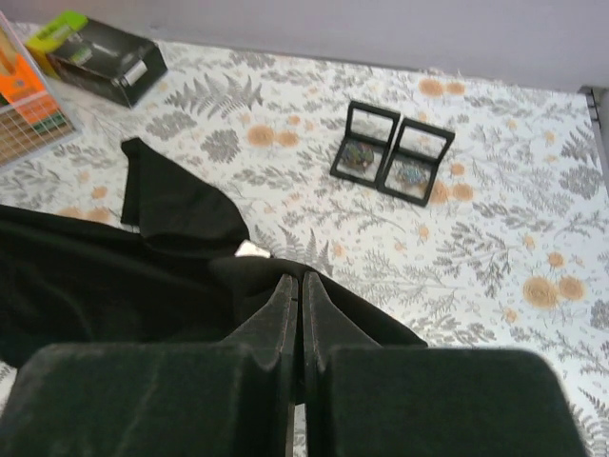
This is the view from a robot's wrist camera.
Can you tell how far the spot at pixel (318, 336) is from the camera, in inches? 3.3 inches.
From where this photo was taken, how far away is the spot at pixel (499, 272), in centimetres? 46.5 centimetres.
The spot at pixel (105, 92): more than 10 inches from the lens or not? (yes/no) Yes.
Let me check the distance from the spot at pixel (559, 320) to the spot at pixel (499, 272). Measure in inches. 3.3 inches.
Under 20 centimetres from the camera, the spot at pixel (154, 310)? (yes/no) No.
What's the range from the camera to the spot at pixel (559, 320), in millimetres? 439 millimetres.
